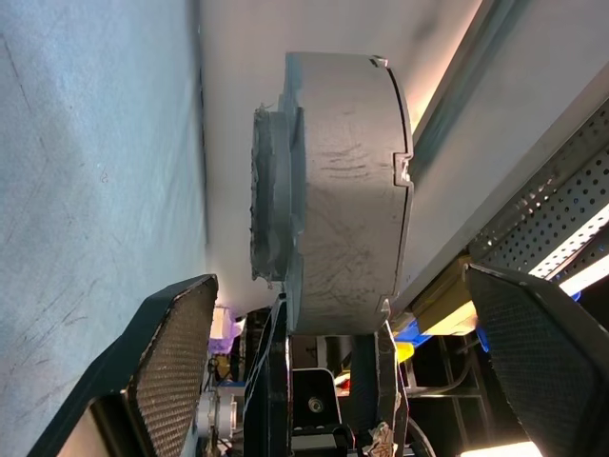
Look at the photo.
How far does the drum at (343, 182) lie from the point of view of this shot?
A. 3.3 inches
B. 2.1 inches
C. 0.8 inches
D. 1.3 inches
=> A
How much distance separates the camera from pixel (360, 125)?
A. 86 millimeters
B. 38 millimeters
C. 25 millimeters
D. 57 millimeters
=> A
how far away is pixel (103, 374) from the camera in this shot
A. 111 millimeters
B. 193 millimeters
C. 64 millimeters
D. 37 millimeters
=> C
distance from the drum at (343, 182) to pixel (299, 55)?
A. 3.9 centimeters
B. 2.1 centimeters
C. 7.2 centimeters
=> A
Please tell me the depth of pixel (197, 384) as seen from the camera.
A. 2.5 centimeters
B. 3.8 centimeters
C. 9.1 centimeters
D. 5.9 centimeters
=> C
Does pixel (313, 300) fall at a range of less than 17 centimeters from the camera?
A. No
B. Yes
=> B
